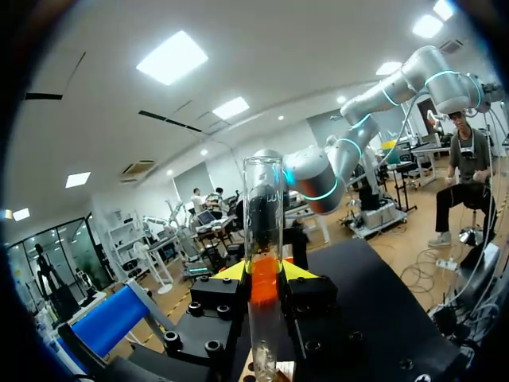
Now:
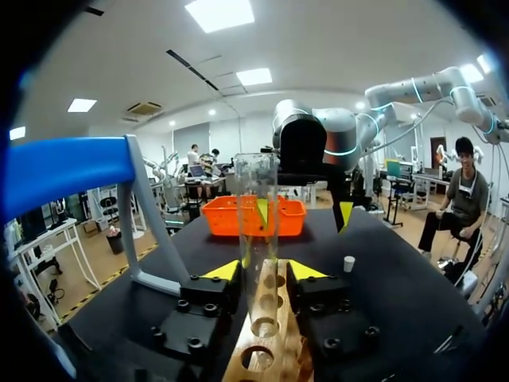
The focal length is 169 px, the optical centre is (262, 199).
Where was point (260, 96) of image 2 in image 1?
[243, 124]
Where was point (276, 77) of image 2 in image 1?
[251, 102]
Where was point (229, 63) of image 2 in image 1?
[201, 104]
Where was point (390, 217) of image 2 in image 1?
[403, 203]
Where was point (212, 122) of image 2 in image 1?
[207, 161]
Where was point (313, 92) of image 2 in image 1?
[292, 104]
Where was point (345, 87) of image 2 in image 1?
[320, 88]
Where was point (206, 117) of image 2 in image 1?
[200, 158]
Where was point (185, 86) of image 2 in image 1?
[169, 137]
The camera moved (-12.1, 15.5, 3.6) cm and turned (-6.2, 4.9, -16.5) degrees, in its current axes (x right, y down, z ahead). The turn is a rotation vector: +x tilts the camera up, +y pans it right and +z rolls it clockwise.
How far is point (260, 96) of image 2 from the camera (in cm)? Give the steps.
Same point in image 1: (243, 124)
Lens distortion: too large to triangulate
Estimated depth ≈ 343.5 cm
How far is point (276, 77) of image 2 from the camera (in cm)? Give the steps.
Same point in image 1: (251, 102)
Lens distortion: too large to triangulate
Estimated depth ≈ 263.8 cm
